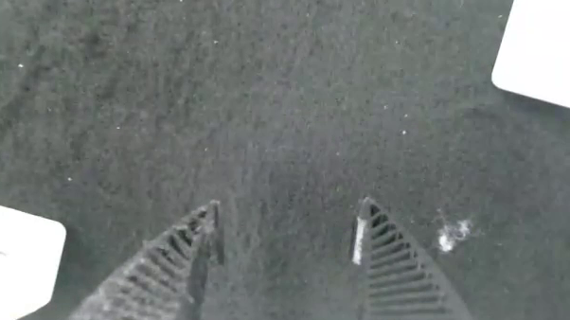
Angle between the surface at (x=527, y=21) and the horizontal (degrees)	3 deg
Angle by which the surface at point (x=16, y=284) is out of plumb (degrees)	80 deg
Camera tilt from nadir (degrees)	1 deg
